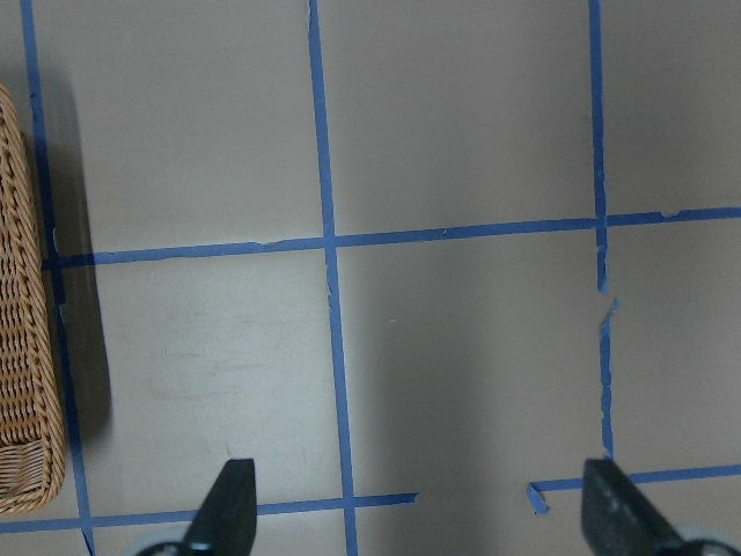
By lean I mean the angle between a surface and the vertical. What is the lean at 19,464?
38 degrees
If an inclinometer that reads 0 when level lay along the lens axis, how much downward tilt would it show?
85 degrees
